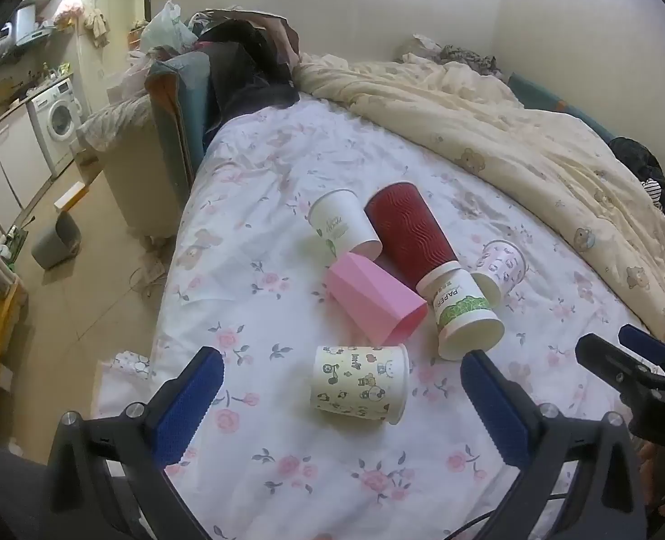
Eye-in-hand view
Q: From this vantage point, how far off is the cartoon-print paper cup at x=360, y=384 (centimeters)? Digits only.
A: 19.0
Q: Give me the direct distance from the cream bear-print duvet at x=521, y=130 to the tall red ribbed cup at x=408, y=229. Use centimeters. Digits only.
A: 75.1
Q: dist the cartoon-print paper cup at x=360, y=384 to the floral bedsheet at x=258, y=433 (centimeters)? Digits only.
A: 9.7
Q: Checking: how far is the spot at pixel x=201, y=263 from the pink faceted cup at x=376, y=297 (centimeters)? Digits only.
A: 19.6
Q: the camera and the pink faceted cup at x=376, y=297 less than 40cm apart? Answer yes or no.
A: yes
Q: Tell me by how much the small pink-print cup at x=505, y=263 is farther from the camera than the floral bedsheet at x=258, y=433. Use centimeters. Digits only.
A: 9.0
